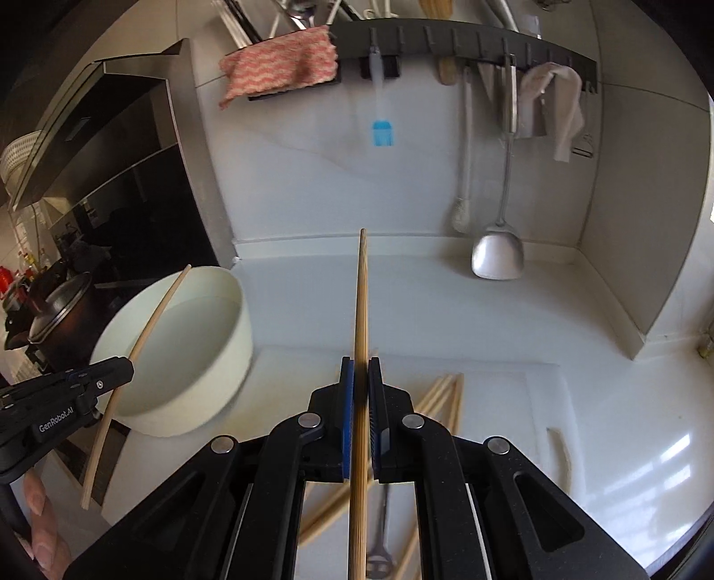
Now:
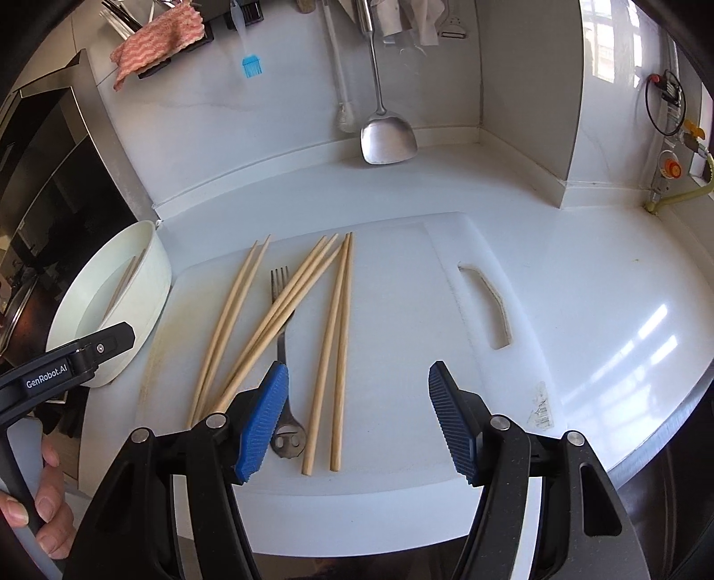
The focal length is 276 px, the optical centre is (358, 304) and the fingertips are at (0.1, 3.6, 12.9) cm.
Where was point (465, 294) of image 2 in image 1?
[546, 459]
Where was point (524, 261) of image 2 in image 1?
[597, 422]
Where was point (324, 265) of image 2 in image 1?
[435, 408]
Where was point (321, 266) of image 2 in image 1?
[433, 409]
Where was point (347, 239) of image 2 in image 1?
[458, 382]
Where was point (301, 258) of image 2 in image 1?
[415, 397]
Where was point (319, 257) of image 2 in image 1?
[432, 400]
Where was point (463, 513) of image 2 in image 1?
out of view
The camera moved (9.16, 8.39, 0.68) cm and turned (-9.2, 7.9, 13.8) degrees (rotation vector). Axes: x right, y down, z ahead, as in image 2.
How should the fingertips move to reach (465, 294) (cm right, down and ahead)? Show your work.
In image 1: (546, 459)
Lens distortion: too large to triangulate
Estimated depth ~ 23.4 cm
Right of the camera ~ 9.6 cm
Down from the camera ~ -0.9 cm
Offset = (right, down, depth) - fingertips = (9.6, -0.9, 23.4) - (0.1, 3.6, 12.9) = (9.5, -4.5, 10.5) cm
Would the fingertips close on that exact spot? no
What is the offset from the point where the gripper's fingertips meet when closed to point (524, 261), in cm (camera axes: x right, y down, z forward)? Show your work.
In image 1: (597, 422)
Lens distortion: too large to triangulate
Estimated depth ~ 25.8 cm
Right of the camera ~ 18.0 cm
Down from the camera ~ -4.7 cm
Offset = (right, down, depth) - fingertips = (18.0, -4.7, 25.8) - (0.1, 3.6, 12.9) = (17.9, -8.3, 12.9) cm
Would the fingertips close on that exact spot? no
